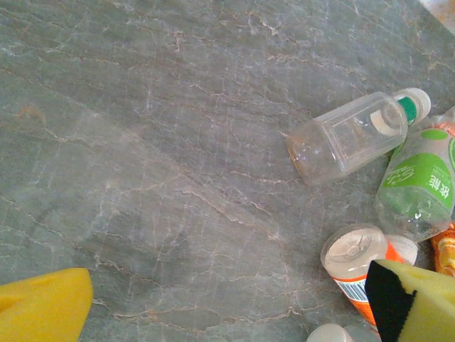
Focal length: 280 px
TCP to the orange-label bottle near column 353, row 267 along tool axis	0.099 m
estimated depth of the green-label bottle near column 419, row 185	0.263 m
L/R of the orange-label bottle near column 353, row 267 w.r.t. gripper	Right
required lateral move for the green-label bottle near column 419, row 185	Right
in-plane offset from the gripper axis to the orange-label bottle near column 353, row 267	Right by 0.101 m, down by 0.094 m
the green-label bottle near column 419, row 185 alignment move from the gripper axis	Right by 0.182 m, down by 0.054 m
